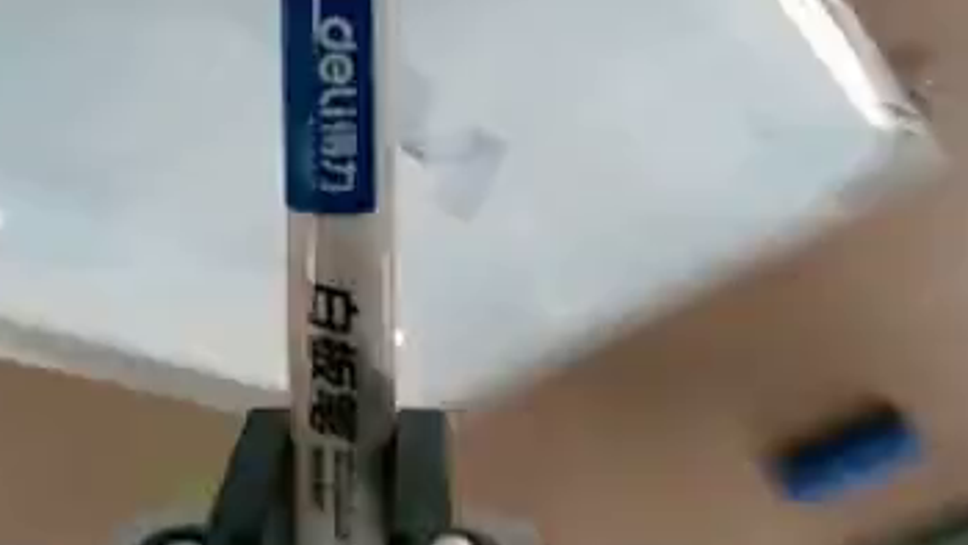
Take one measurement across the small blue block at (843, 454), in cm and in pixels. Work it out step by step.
Actual size ≈ 10.2 cm
Edge pixels: (772, 483), (913, 427)
Size in the image = sqrt((913 - 772)^2 + (483 - 427)^2) = 152 px
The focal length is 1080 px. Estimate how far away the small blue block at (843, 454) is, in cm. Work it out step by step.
Distance from the camera = focal length * actual size / size in the image = 1080 * 10.2 / 152 = 72.5 cm
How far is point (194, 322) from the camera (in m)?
0.381
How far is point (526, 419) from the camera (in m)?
0.542
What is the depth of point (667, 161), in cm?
38.3
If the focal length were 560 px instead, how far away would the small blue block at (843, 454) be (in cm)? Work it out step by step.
Distance from the camera = focal length * actual size / size in the image = 560 * 10.2 / 152 = 37.6 cm
